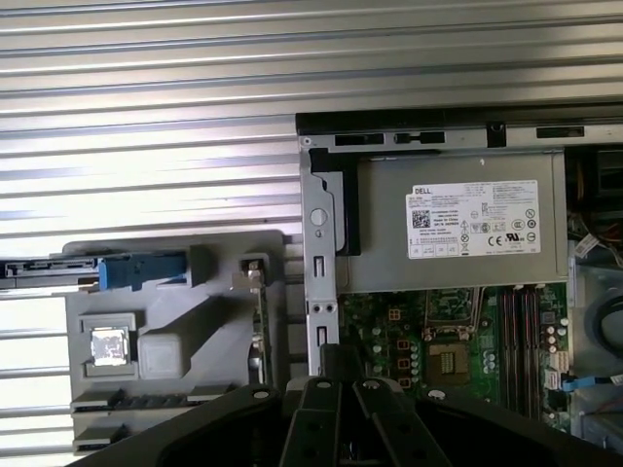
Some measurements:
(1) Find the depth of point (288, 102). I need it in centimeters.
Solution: 37.7
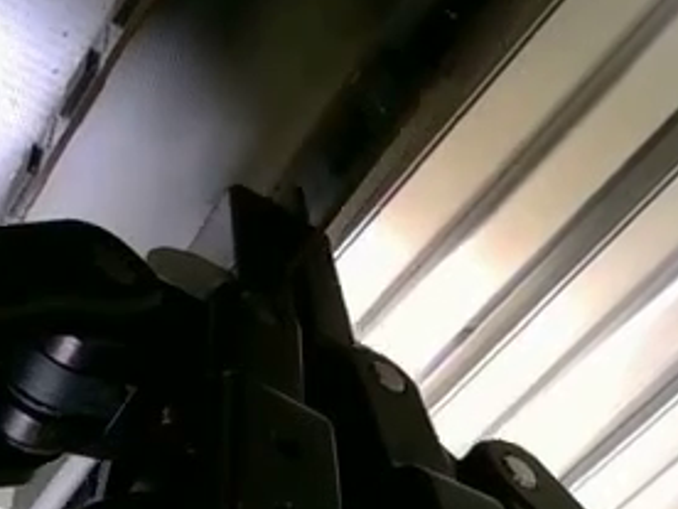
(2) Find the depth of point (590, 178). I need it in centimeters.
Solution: 18.0
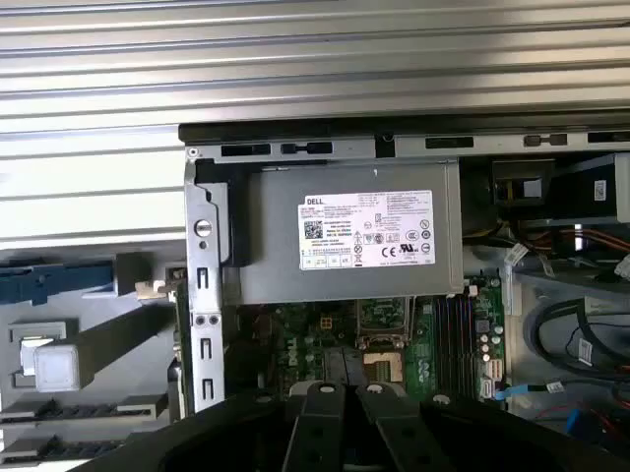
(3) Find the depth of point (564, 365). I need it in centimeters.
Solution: 37.3
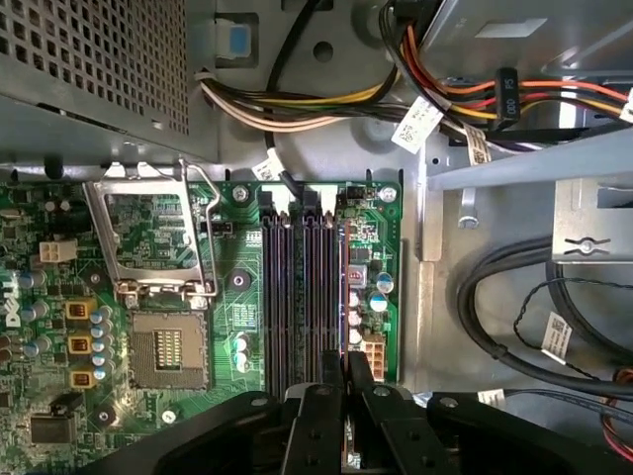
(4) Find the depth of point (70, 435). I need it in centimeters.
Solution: 20.7
